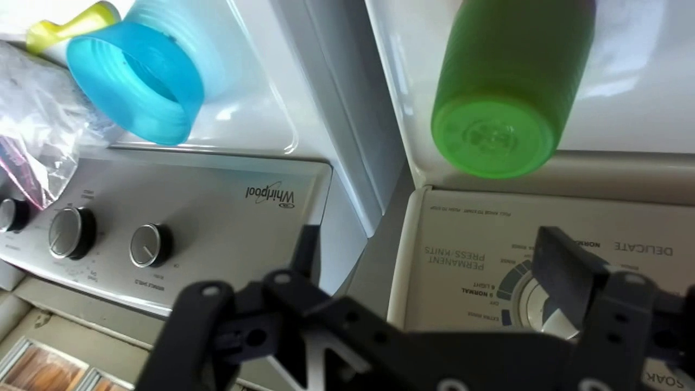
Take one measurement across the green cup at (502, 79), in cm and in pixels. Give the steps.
Real size ≈ 6.4 cm
Edge pixels: (442, 65), (574, 97)
Size in the image = sqrt((574 - 442)^2 + (97 - 65)^2) = 136 px
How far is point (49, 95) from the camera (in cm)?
46.1
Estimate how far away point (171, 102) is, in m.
0.42
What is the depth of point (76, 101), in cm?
45.5
